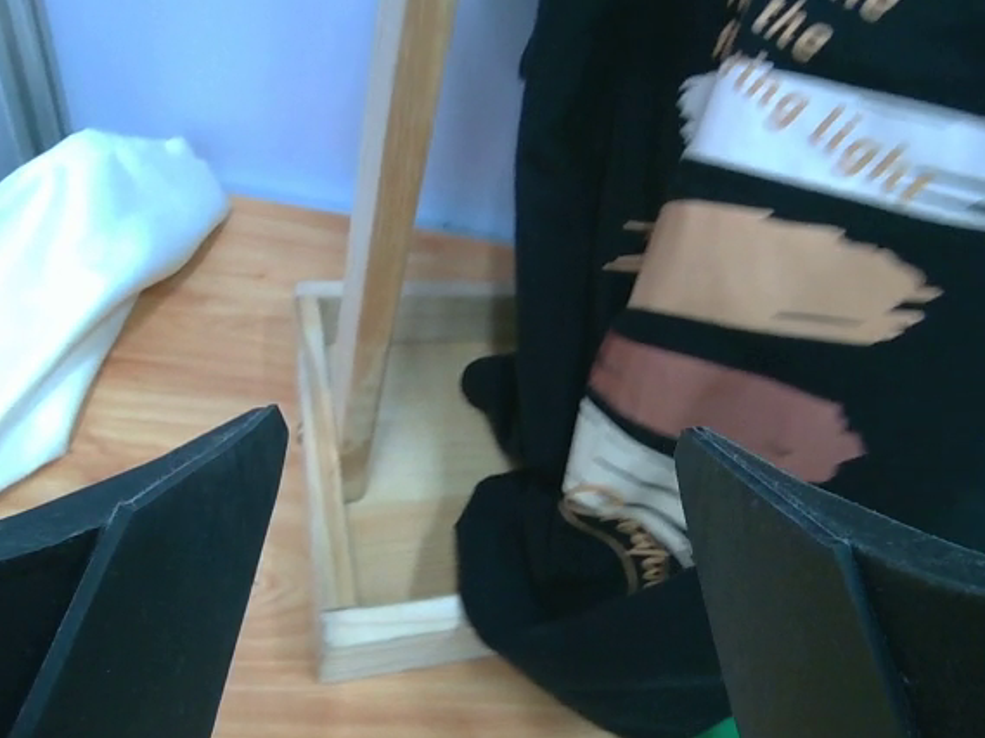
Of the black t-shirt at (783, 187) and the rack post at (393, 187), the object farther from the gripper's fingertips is the black t-shirt.
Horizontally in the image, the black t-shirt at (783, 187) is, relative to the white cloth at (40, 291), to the right.
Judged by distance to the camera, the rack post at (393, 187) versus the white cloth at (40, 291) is closer.
